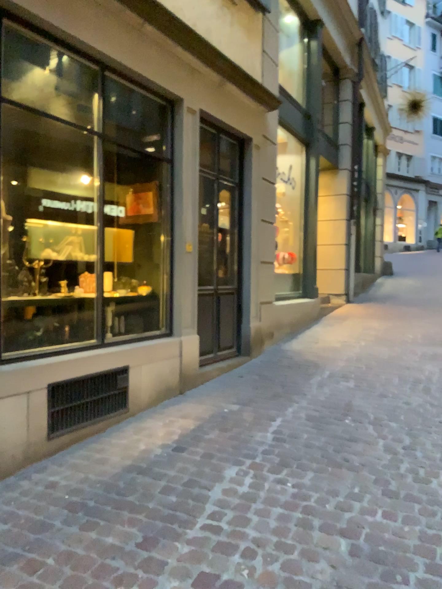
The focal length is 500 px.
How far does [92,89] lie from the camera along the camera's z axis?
3.46 meters

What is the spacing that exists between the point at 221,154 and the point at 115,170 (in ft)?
3.36

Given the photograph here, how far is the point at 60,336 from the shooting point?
343cm

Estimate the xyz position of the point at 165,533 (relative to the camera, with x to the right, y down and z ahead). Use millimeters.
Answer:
(-239, 1083, 2182)

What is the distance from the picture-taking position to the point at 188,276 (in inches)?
168

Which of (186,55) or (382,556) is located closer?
(382,556)

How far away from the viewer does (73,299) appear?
12.0 feet

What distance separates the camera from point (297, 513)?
7.66 ft

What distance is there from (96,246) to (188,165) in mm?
1205

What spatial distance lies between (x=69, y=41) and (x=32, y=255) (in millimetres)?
1405

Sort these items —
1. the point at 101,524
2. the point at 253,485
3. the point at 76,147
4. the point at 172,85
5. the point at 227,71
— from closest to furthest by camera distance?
the point at 101,524 < the point at 253,485 < the point at 76,147 < the point at 172,85 < the point at 227,71

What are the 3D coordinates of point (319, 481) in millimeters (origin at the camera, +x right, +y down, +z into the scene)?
(532, 1027, 2637)

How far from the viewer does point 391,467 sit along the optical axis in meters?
2.79

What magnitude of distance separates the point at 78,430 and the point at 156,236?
1.83m

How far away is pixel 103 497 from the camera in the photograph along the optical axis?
2479 mm

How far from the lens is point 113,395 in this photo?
3484 mm

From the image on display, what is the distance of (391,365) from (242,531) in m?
3.12

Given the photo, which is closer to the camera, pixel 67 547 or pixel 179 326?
pixel 67 547

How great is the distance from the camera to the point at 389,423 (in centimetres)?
343

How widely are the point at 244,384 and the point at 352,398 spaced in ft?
3.16

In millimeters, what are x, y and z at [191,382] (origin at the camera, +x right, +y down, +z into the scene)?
(-258, 834, 4398)

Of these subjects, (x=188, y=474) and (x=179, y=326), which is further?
(x=179, y=326)

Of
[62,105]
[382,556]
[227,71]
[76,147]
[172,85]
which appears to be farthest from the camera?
[227,71]
